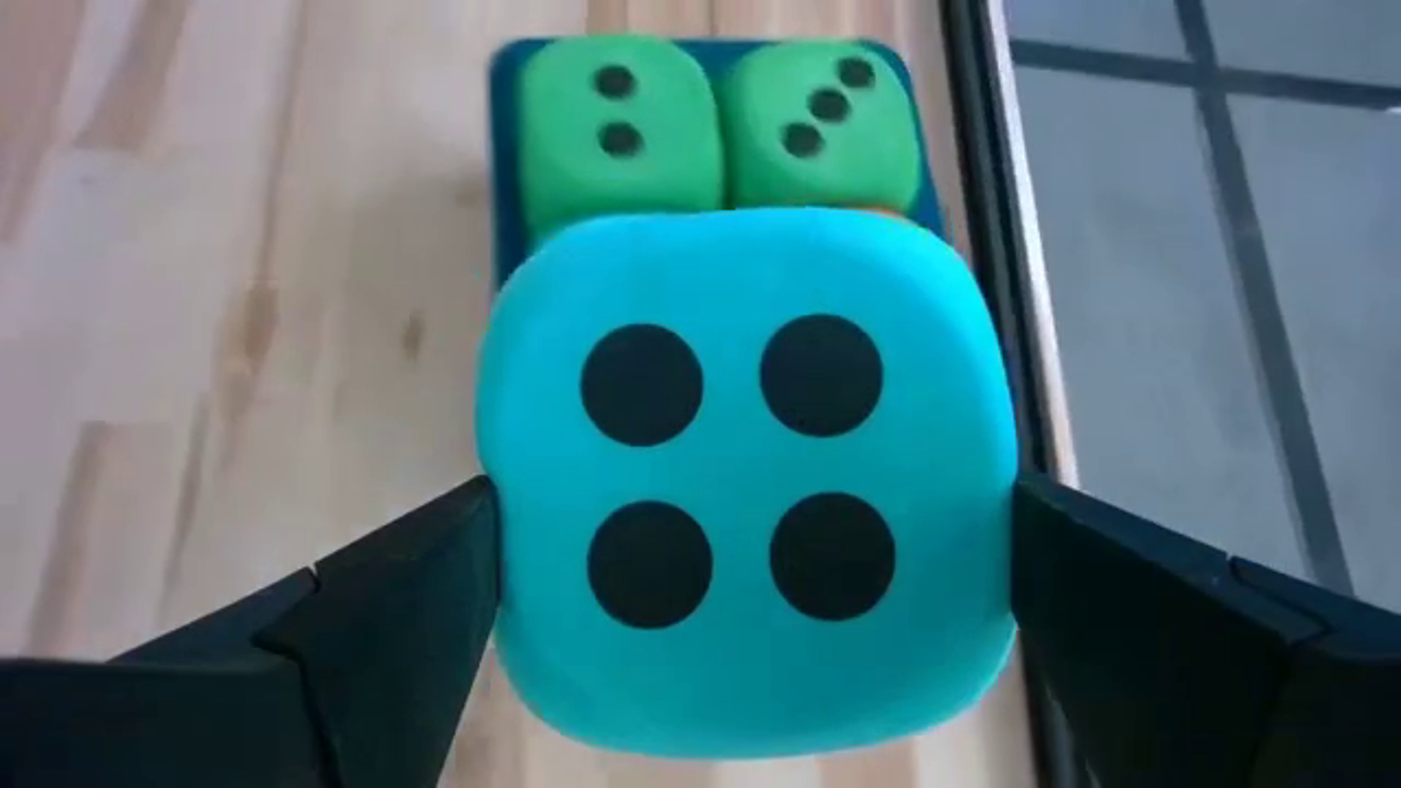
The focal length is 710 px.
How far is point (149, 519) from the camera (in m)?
0.28
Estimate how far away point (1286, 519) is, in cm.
128.9
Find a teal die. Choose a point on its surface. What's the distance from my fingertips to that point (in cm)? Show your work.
Where the fingertips would meet: pixel (767, 511), depth ≈ 10.9 cm
Teal die: pixel (747, 438), depth ≈ 10.0 cm
Forward = object depth - fingertip depth = 10.0 - 10.9 = -0.9 cm
Right of the fingertips ≈ -0.4 cm
Down from the fingertips ≈ -1.2 cm
Distance = sqrt(forward^2 + right^2 + down^2) = sqrt((-0.9)^2 + (-0.4)^2 + (-1.2)^2) = 1.6 cm
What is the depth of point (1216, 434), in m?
1.32
